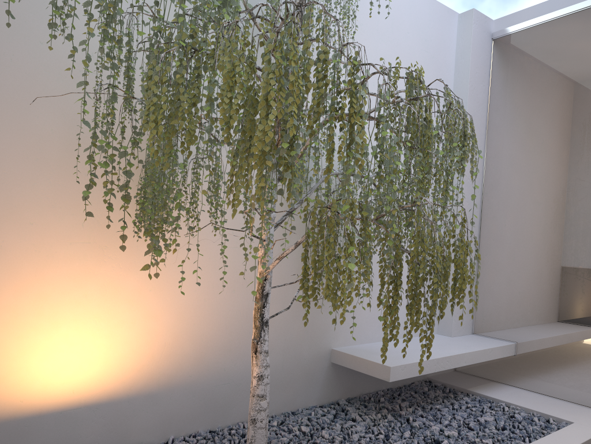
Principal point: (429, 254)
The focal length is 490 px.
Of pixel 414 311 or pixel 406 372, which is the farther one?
pixel 406 372

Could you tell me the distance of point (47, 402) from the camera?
2.46m

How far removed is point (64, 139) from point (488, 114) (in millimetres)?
3262

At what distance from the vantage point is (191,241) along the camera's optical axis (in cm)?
292

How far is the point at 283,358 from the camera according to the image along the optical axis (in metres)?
3.40

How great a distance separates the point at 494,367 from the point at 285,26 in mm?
3468

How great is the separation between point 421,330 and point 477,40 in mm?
3181

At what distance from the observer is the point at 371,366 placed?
3.35 m

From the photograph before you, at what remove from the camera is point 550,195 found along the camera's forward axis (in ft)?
13.4

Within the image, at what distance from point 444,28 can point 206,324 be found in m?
3.18

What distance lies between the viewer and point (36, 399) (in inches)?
95.7

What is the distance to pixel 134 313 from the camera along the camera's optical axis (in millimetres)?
2723

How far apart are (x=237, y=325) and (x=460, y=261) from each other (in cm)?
173

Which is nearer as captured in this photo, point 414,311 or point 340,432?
point 414,311

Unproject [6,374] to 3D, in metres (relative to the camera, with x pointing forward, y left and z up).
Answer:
(2.34, 2.04, -0.58)

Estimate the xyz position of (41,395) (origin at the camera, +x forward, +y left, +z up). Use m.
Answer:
(2.45, 1.96, -0.71)

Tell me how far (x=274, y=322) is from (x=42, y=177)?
1528mm

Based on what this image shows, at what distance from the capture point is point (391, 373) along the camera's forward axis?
3.22 meters

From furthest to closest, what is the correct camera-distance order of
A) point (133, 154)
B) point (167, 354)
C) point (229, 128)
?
point (167, 354) → point (133, 154) → point (229, 128)

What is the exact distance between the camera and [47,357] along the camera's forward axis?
2453 mm

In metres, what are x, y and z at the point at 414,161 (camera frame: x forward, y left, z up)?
(2.20, 0.09, 0.42)

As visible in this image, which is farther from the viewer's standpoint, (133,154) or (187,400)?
(187,400)

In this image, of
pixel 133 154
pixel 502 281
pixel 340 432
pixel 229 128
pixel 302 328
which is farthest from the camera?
pixel 502 281
